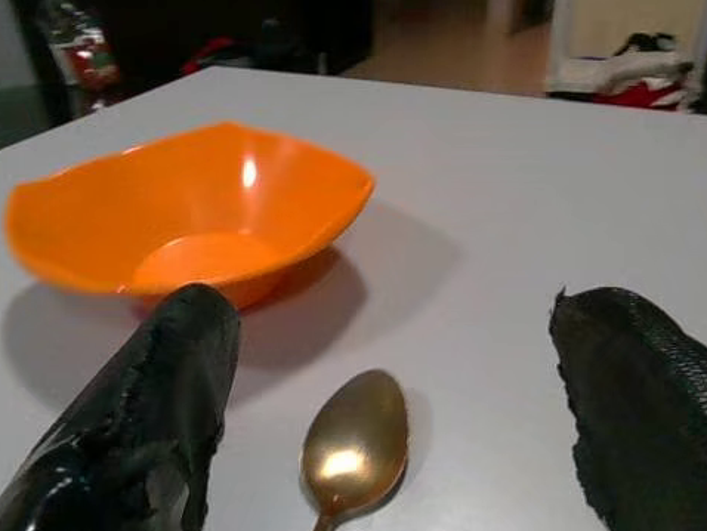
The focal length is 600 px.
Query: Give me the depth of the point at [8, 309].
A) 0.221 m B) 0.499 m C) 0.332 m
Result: C
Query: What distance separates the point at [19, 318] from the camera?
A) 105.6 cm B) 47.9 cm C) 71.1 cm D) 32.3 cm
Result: D
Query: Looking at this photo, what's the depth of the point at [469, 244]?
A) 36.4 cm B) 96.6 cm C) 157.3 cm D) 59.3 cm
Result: A
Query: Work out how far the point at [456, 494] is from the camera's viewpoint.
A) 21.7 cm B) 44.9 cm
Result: A
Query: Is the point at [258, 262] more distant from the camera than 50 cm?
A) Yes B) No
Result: B
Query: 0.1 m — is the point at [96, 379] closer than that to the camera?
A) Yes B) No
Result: A
